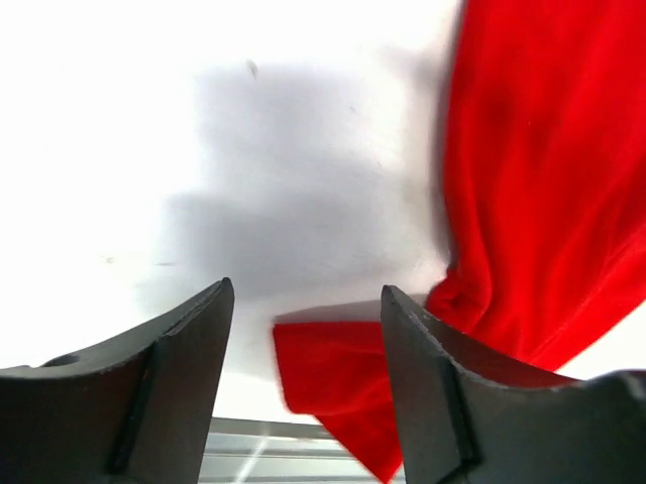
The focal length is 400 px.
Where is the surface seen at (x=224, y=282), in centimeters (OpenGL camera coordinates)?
(-3.5, -1.4, -14.2)

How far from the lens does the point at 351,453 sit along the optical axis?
229 millimetres

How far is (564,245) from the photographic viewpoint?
7.22 inches

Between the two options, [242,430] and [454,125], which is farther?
[242,430]

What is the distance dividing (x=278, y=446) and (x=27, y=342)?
145 mm

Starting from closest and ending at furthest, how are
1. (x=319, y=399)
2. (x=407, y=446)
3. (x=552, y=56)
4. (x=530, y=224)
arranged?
(x=407, y=446) → (x=552, y=56) → (x=530, y=224) → (x=319, y=399)

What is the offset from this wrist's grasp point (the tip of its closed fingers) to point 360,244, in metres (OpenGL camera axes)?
(0.023, 0.018, -0.019)

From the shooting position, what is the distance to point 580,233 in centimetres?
18.2

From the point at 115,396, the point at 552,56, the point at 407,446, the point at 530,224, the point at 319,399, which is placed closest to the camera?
the point at 115,396

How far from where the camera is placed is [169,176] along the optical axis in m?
0.132

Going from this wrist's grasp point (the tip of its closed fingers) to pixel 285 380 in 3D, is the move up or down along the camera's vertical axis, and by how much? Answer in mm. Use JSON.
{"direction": "down", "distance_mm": 49}

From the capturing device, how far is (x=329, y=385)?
0.197 meters

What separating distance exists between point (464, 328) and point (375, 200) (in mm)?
87

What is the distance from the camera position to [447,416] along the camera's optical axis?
71mm

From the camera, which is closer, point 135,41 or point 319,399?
point 135,41

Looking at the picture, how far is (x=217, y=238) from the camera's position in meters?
0.149

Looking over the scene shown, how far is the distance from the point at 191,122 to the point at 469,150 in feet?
0.336

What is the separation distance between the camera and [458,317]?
0.644 feet

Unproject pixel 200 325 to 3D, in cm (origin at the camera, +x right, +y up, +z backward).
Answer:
(-3.4, -2.3, -11.2)

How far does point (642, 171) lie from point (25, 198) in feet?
0.778

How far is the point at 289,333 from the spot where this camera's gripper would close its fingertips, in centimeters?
4.2

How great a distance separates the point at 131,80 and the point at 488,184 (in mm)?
133

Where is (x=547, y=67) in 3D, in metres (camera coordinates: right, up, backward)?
(0.081, 0.064, -0.141)

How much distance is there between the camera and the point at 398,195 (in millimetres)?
159

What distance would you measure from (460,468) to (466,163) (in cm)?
11.5

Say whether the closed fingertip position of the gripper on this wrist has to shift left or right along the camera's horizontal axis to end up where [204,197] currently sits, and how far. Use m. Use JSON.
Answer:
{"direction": "left", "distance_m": 0.035}

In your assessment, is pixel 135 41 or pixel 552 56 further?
pixel 552 56
